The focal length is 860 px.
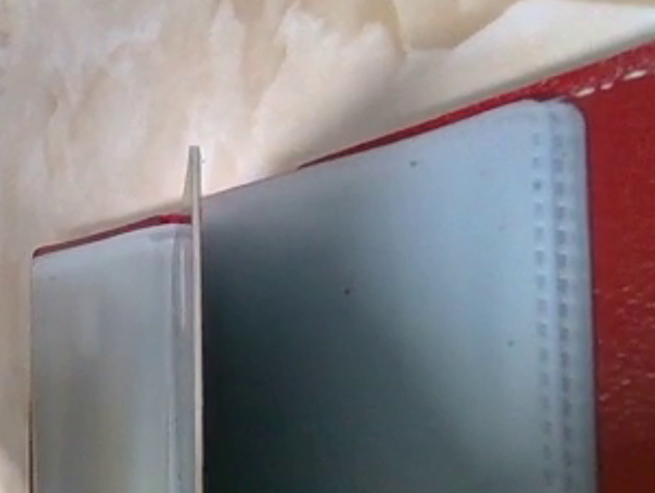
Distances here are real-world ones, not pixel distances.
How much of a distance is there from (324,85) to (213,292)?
32 mm

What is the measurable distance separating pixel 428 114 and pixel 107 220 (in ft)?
0.313

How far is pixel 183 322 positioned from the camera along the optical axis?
113 mm

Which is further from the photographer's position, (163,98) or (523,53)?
(163,98)

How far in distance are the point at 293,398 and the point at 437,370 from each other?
24mm

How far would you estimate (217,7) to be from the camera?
0.147m

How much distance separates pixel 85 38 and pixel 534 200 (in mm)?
148

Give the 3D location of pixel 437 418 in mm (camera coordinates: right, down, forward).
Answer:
(10, 17, 84)

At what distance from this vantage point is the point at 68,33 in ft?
0.680

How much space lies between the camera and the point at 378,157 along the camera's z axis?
0.307ft

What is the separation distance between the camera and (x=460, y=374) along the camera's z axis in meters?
0.082

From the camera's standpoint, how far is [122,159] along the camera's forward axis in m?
0.174

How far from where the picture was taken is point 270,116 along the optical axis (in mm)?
131

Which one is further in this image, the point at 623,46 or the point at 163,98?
the point at 163,98

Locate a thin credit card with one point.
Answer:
[194,346]

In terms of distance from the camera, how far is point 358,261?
0.309ft

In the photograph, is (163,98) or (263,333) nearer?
(263,333)

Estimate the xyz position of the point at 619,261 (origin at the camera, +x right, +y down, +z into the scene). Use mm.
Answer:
(23, 1, 73)
